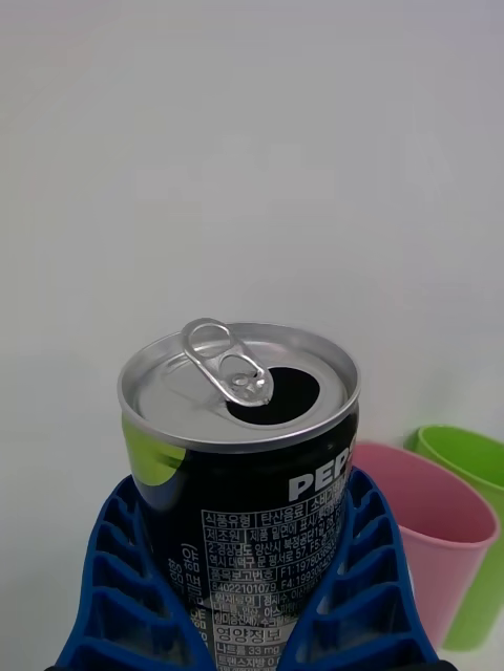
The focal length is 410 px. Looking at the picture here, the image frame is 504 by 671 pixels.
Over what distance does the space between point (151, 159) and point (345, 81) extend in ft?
0.574

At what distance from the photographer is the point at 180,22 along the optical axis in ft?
0.795

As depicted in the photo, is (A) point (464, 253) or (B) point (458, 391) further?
(B) point (458, 391)

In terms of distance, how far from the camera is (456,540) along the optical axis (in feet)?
1.336

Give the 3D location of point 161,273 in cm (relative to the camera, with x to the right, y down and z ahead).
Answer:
(-6.1, -4.4, 28.1)

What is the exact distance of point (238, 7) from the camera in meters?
0.259

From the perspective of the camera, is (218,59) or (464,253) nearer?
(218,59)

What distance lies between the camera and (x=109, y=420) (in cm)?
29.3

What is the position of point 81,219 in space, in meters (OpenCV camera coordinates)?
(-0.100, -0.070, 0.244)

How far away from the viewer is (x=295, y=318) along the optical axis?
361 mm

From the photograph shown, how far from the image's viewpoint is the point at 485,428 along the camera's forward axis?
66.4 centimetres

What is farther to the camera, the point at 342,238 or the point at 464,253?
the point at 464,253

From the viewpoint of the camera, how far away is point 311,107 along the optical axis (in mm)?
309

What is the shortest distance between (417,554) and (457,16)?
1.535 feet

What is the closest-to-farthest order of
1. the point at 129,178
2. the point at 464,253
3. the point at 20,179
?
the point at 20,179 < the point at 129,178 < the point at 464,253

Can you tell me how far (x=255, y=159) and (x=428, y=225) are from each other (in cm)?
22.5

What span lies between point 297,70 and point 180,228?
0.472 ft

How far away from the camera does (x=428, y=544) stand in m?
0.326

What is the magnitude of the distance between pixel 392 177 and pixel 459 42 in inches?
5.53

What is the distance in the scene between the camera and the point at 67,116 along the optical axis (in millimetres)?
225

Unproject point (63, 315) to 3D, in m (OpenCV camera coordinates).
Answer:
(-0.116, -0.014, 0.255)

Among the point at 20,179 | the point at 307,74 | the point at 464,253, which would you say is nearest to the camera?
the point at 20,179

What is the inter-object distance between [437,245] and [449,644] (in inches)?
18.58
